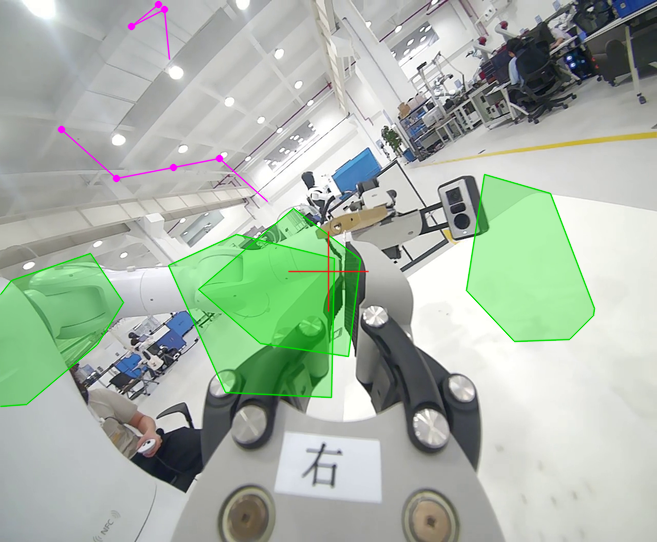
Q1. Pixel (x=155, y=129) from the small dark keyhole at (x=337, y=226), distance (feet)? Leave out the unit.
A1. 16.7

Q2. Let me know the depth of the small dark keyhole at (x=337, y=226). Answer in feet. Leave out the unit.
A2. 0.6

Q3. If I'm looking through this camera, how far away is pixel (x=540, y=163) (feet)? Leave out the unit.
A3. 7.7

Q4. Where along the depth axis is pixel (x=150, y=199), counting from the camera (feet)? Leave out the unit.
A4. 16.1

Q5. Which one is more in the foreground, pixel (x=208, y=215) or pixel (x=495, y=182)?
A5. pixel (x=495, y=182)

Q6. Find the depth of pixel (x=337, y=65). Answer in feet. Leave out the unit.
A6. 17.6

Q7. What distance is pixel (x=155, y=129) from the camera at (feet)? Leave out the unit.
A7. 12.5

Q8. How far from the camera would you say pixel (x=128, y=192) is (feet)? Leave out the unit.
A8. 14.3

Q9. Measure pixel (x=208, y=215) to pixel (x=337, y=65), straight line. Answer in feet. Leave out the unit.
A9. 15.3

